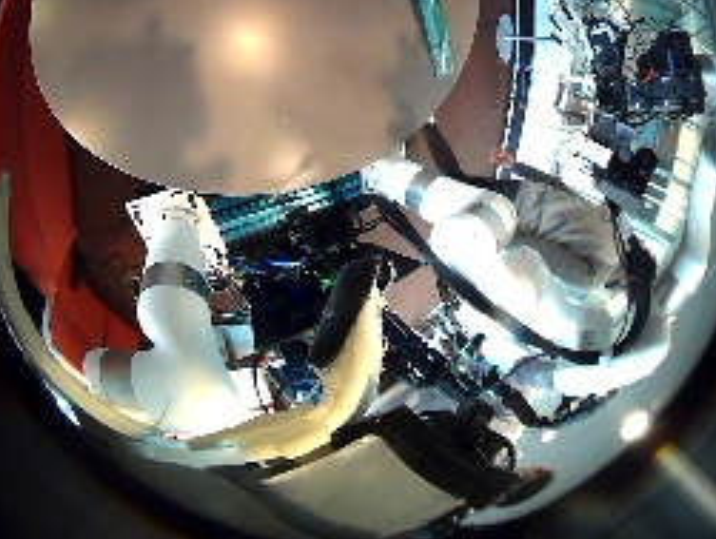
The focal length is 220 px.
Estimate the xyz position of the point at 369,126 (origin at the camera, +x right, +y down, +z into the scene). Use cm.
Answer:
(1.9, -22.7, 30.0)

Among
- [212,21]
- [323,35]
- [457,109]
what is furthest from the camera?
[457,109]

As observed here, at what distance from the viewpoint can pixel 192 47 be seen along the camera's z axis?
0.107 meters

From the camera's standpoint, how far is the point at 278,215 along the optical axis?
40.6 cm

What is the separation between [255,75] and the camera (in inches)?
6.55

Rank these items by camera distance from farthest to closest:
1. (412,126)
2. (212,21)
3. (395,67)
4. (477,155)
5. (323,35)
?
(477,155) > (412,126) > (395,67) > (323,35) > (212,21)

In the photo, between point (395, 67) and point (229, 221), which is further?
point (229, 221)

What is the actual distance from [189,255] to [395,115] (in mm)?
402

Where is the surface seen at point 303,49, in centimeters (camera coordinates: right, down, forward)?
(-7.5, -25.8, 16.6)

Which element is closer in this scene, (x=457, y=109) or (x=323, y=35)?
(x=323, y=35)

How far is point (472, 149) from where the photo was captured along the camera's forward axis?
185.4 cm

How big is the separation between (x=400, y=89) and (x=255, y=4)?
0.904ft

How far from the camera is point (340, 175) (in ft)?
1.112

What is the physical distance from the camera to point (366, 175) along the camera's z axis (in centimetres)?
44.8

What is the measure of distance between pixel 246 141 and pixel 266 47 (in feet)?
0.409

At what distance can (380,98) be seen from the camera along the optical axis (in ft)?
0.887

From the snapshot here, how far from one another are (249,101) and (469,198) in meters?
0.355

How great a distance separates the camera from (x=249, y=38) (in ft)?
0.420

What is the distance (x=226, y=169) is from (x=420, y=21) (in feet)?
1.360

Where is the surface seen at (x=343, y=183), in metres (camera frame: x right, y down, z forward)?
(-0.032, -0.177, 0.439)

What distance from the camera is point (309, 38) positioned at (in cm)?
15.6

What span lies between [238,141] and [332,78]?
159 millimetres

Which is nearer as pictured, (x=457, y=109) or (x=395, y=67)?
(x=395, y=67)
